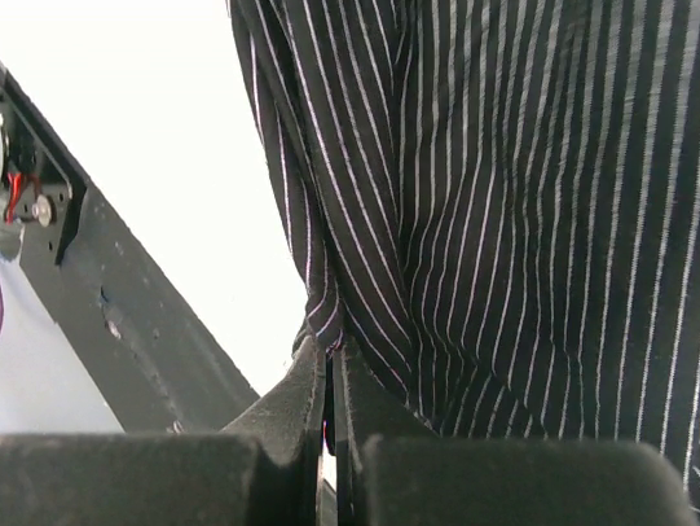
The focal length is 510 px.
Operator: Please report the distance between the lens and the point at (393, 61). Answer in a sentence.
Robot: Along the camera's viewing axis, the point at (393, 61) is 14.8 centimetres out.
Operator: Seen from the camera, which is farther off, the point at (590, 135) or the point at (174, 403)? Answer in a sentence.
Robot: Of the point at (590, 135) and the point at (174, 403), the camera is farther from the point at (174, 403).
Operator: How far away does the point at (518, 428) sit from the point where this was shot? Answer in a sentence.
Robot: In camera coordinates, the point at (518, 428) has a depth of 16.0 centimetres.
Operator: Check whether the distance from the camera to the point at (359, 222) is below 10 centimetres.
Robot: no
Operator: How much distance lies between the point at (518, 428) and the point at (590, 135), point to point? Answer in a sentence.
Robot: Between the point at (518, 428) and the point at (590, 135), the distance is 9.0 centimetres.
